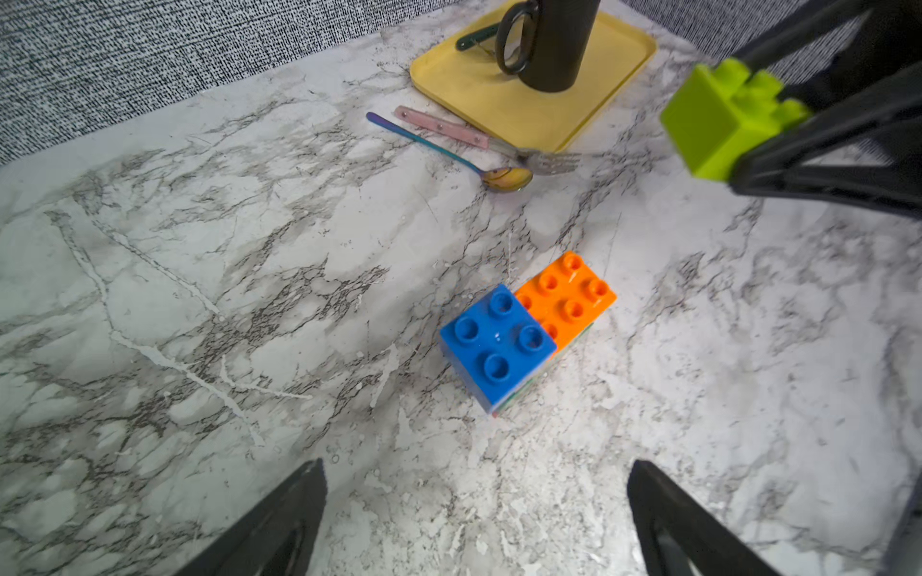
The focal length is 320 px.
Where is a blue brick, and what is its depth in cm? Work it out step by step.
Location: (494, 342)
Opposite edges: (464, 311), (525, 382)
Apparent size = sqrt((525 - 464)**2 + (382 - 311)**2) = 94 px
Real size ~ 2.9 cm
Distance = focal length * real size / apparent size = 320 * 2.9 / 94 = 9.9 cm
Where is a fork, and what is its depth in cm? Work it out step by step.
Location: (545, 162)
Opposite edges: (411, 124), (575, 169)
Apparent size = sqrt((575 - 411)**2 + (169 - 124)**2) = 170 px
Real size ~ 18.4 cm
Distance = focal length * real size / apparent size = 320 * 18.4 / 170 = 34.6 cm
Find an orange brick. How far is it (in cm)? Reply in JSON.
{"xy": [564, 296], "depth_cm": 13.8}
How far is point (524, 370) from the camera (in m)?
0.10
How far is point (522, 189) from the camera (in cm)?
32.7
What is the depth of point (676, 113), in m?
0.10
